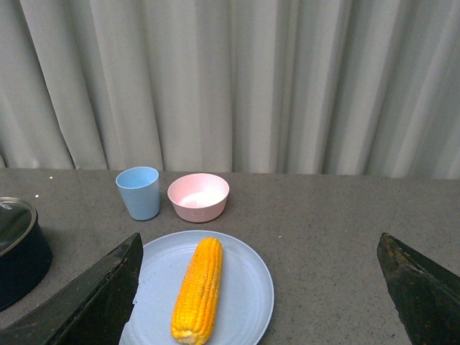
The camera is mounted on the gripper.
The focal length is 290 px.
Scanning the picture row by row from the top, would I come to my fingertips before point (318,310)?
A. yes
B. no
A
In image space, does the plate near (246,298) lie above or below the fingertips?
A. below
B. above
A
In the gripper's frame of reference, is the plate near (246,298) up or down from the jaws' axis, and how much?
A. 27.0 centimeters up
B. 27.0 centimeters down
B
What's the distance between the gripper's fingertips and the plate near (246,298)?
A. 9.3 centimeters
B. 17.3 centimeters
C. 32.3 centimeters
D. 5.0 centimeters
C
